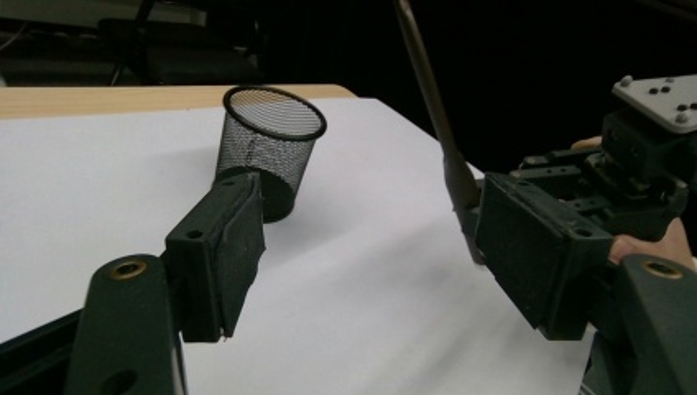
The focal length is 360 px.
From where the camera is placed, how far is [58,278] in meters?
0.232

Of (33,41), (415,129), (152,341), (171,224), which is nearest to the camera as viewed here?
(152,341)

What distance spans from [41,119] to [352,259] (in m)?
0.327

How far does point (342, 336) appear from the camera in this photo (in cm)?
27.5

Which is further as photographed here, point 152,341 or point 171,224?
point 171,224

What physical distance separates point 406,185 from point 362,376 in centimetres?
28.8

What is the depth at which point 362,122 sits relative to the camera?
1.987ft

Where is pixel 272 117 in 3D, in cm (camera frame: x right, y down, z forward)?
(-7.5, -7.9, 35.1)

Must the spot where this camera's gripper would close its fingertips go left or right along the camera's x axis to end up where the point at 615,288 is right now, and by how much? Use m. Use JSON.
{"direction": "right", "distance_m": 0.041}

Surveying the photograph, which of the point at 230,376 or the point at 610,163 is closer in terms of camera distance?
the point at 230,376

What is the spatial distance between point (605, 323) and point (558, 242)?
1.7cm

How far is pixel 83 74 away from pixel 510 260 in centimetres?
193.3

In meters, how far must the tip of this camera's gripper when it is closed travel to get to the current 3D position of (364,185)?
0.344

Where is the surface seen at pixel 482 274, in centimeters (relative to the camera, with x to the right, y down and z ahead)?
(15.0, 8.6, 39.9)

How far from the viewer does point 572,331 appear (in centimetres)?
7.7

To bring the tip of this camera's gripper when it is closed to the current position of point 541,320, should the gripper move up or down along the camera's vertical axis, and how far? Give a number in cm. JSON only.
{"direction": "down", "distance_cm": 2.5}

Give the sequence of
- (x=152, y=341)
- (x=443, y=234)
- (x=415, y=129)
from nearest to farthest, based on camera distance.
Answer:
(x=152, y=341)
(x=443, y=234)
(x=415, y=129)

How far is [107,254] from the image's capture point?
0.258 meters

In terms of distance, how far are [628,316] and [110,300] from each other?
0.089m

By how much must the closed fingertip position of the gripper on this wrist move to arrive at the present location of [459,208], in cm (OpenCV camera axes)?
(6.3, 0.5, 12.3)

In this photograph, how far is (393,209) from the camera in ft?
1.434

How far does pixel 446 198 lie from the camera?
508 mm

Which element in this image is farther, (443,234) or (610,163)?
(443,234)

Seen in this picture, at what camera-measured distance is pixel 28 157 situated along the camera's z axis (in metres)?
0.300

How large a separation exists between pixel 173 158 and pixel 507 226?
0.354 meters

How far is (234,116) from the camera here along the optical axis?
0.907ft

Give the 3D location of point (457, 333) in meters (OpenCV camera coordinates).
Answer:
(0.098, 0.122, 0.319)
